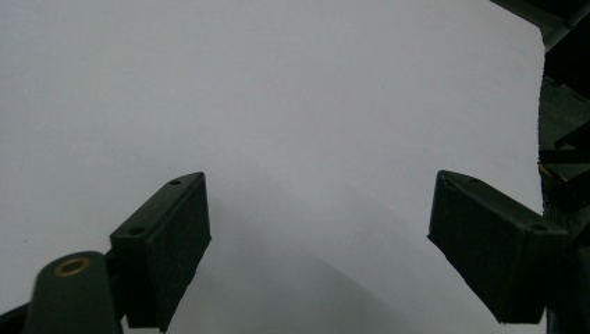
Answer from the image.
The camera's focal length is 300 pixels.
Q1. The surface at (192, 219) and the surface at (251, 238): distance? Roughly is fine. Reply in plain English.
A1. approx 5 centimeters

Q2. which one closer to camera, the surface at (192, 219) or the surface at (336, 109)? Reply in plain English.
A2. Looks like the surface at (192, 219).

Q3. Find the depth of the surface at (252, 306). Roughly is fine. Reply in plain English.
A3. 11 centimeters or so.

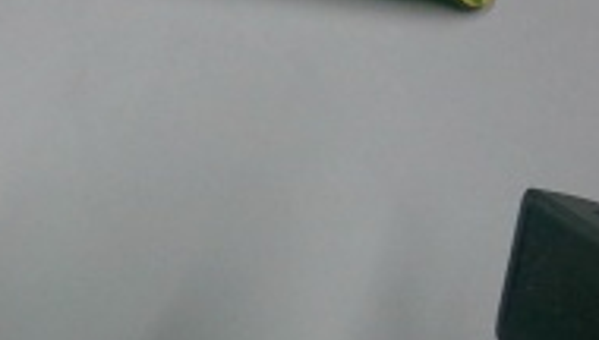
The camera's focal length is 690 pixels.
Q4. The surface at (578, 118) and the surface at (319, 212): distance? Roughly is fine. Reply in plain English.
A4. approx 7 centimeters

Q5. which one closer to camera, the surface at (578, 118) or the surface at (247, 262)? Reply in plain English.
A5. Looks like the surface at (247, 262).

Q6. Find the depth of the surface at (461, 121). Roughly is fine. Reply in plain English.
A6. 17 centimeters or so.

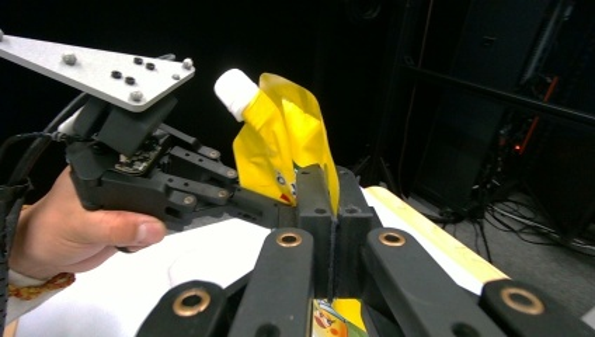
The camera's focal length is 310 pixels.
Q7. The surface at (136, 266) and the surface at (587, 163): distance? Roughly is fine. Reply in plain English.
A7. approx 178 centimeters

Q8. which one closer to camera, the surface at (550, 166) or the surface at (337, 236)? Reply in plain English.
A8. Looks like the surface at (337, 236).

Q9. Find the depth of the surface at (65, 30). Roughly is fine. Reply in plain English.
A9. 69 centimeters or so.

